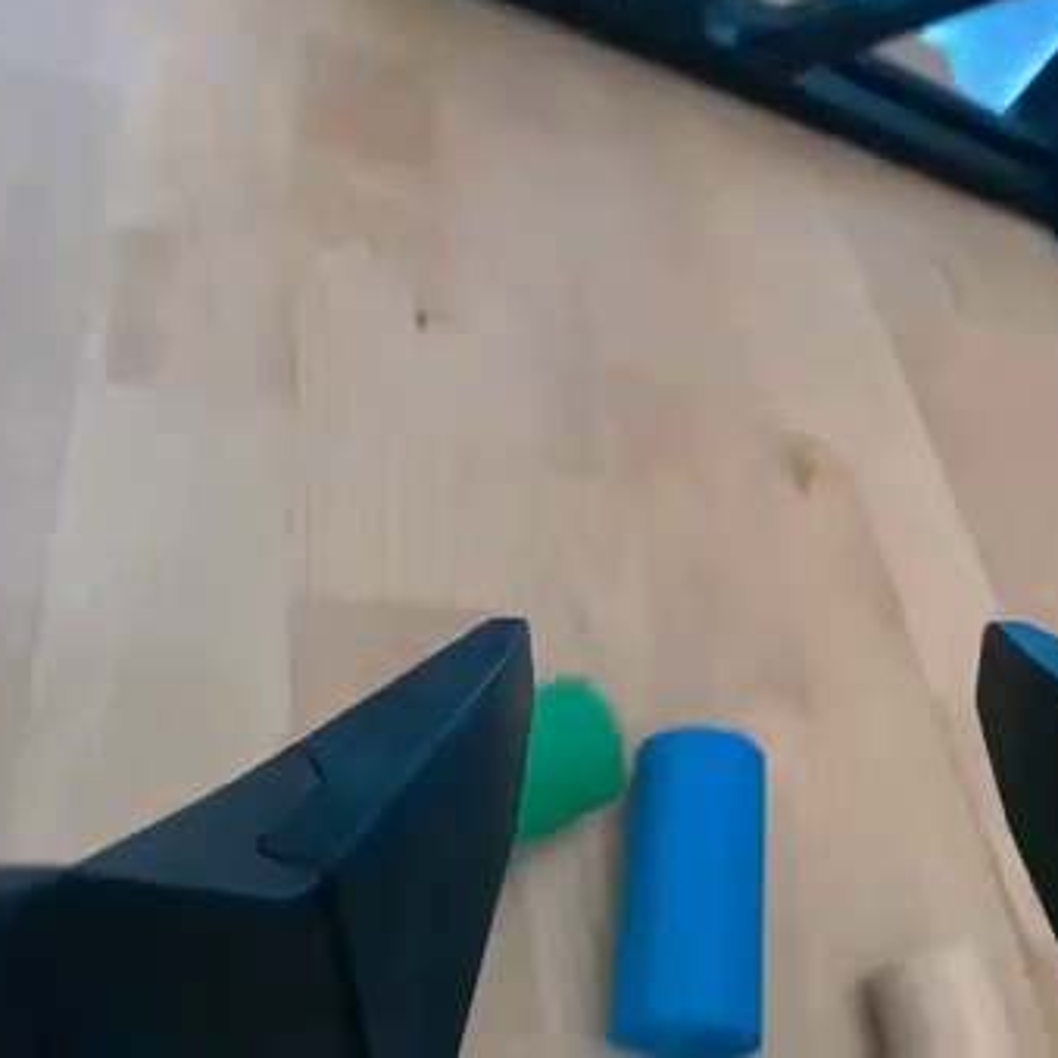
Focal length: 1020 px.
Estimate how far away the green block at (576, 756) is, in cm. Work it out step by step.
Real span ≈ 2.9 cm
Opposite edges: (566, 828), (587, 683)
Span in pixels = √((587 − 566)² + (828 − 683)²) = 147 px
Depth = focal length × real span / span in pixels = 1020 × 2.9 / 147 = 20.1 cm
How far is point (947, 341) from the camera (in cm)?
44.5
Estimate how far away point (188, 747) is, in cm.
19.1
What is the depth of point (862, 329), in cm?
41.1
